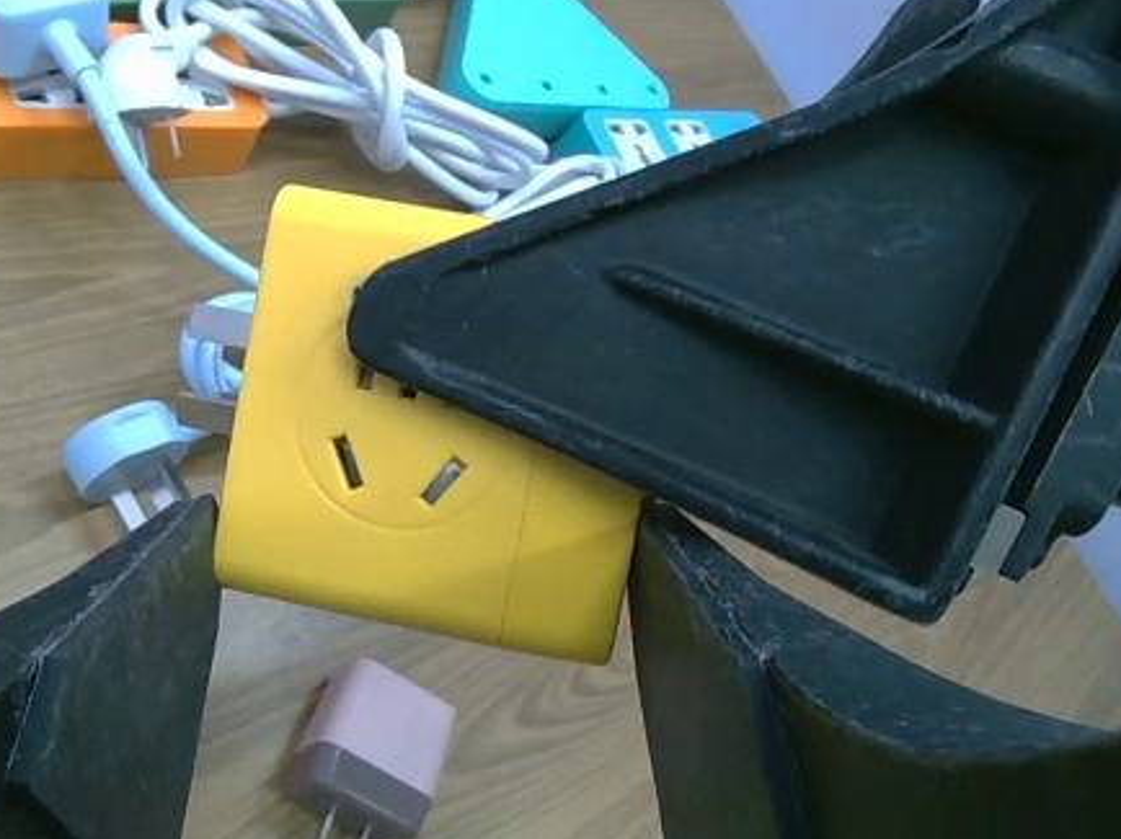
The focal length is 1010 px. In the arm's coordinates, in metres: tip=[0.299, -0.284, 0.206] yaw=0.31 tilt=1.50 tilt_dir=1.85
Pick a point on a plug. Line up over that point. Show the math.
Plug: at (365, 770)
Where the gripper would land: (427, 521)
Gap right in the image ≈ 0.069 m (as if seen from straight overhead; perspective puts the point's pixel left of the landing spot)
Gap up in the image ≈ 0.013 m (as if seen from straight overhead; perspective puts the point's pixel below the landing spot)
Image right, in the arm's axes = (cos(yaw), sin(yaw)) = (cos(0.31), sin(0.31)) = (0.952, 0.305)
Image up, in the arm's axes = (-sin(yaw), cos(yaw)) = (-0.305, 0.952)
Move = gap right × image right + gap up × image up = 0.069 × (0.952, 0.305) + 0.013 × (-0.305, 0.952) = (0.062, 0.033) m
New position = tip + move = (0.299, -0.284) + (0.062, 0.033) = (0.361, -0.251) m
Length of the move = √(0.062² + 0.033²) = 0.070 m
Already lined up (within 0.02 m)? 0.070 ≥ 0.02, so no
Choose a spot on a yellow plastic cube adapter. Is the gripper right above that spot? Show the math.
Yellow plastic cube adapter: at (383, 502)
Where the gripper would land: (427, 521)
Gap right in the image ≈ -0.012 m
Gap up in the image ≈ -0.004 m
Image right, in the arm's axes = (cos(yaw), sin(yaw)) = (cos(0.31), sin(0.31)) = (0.952, 0.305)
Image up, in the arm's axes = (-sin(yaw), cos(yaw)) = (-0.305, 0.952)
Move = gap right × image right + gap up × image up = -0.012 × (0.952, 0.305) + (-0.004) × (-0.305, 0.952) = (-0.010, -0.007) m
New position = tip + move = (0.299, -0.284) + (-0.010, -0.007) = (0.289, -0.291) m
Length of the move = √((-0.010)² + (-0.007)²) = 0.012 m
Lined up (within 0.02 m)? 0.012 < 0.02, so yes
